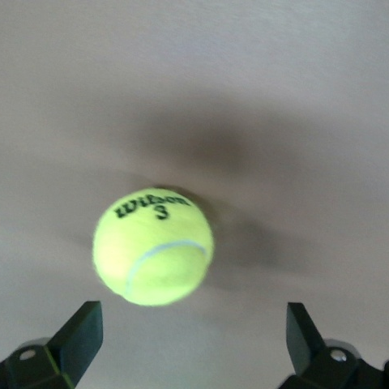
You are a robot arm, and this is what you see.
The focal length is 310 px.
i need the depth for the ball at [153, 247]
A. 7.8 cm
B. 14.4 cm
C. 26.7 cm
B.
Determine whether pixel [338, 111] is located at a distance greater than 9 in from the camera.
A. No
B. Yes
A.
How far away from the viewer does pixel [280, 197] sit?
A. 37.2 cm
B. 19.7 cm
B.
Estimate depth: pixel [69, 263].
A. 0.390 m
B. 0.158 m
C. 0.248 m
C.
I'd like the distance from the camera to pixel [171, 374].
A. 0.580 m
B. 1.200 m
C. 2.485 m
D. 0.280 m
D.
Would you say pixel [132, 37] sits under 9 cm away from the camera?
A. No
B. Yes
A.
